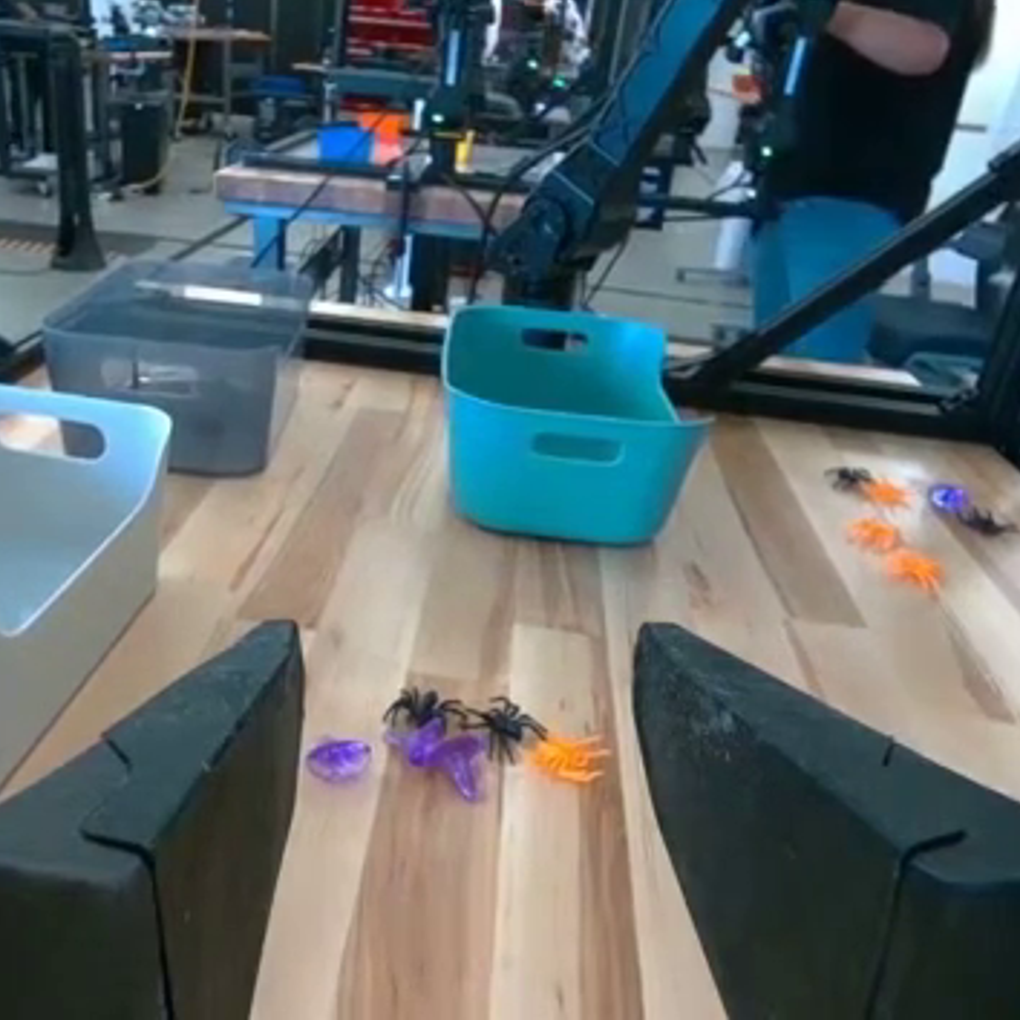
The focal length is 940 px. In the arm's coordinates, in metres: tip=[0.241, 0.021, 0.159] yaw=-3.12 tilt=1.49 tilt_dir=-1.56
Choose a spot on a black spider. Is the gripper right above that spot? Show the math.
Black spider: pixel (505, 721)
Where the gripper would land: below the image
Error right in the image ≈ 0.046 m
Error up in the image ≈ 0.212 m
Image right, in the arm's axes = (cos(yaw), sin(yaw)) = (cos(-3.12), sin(-3.12)) = (-1.000, -0.022)
Image up, in the arm's axes = (-sin(yaw), cos(yaw)) = (0.022, -1.000)
Move = error right · image right + error up · image up = 0.046 · (-1.000, -0.022) + 0.212 · (0.022, -1.000) = (-0.041, -0.213) m
Target = tip + move = (0.241, 0.021) + (-0.041, -0.213) = (0.200, -0.192) m
Distance to move = √((-0.041)² + (-0.213)²) = 0.217 m
Lined up (within 0.02 m)? 0.217 ≥ 0.02, so no
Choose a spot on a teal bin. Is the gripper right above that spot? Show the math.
Teal bin: pixel (574, 445)
Where the gripper would land: below the image
Error right in the image ≈ 0.090 m
Error up in the image ≈ 0.361 m
Image right, in the arm's axes = (cos(yaw), sin(yaw)) = (cos(-3.12), sin(-3.12)) = (-1.000, -0.022)
Image up, in the arm's axes = (-sin(yaw), cos(yaw)) = (0.022, -1.000)
Move = error right · image right + error up · image up = 0.090 · (-1.000, -0.022) + 0.361 · (0.022, -1.000) = (-0.082, -0.363) m
Target = tip + move = (0.241, 0.021) + (-0.082, -0.363) = (0.159, -0.342) m
Distance to move = √((-0.082)² + (-0.363)²) = 0.372 m
Lined up (within 0.02 m)? 0.372 ≥ 0.02, so no
